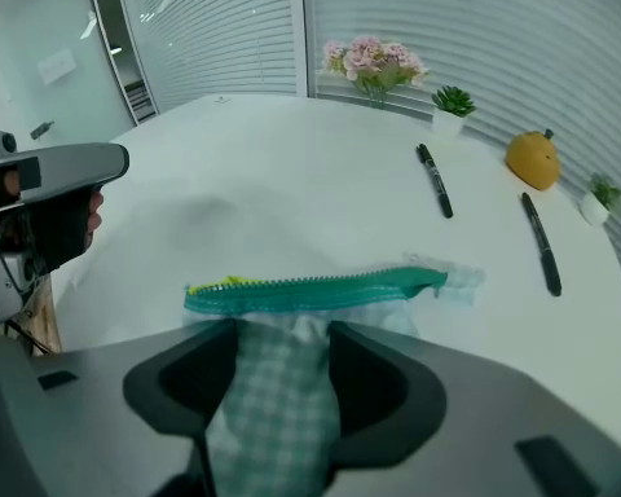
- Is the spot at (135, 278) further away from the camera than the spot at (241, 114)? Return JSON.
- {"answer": false}
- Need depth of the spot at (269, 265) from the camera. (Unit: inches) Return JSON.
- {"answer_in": 5.5}
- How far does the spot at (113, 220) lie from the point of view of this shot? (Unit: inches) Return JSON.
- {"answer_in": 6.5}
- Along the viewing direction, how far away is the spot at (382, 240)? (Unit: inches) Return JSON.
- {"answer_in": 6.1}
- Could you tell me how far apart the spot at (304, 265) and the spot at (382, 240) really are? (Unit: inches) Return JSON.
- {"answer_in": 2.6}
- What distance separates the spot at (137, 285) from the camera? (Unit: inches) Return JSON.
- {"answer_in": 4.8}
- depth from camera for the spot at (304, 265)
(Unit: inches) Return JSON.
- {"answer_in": 5.5}
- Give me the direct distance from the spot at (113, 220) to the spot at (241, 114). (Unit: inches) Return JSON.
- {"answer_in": 13.2}
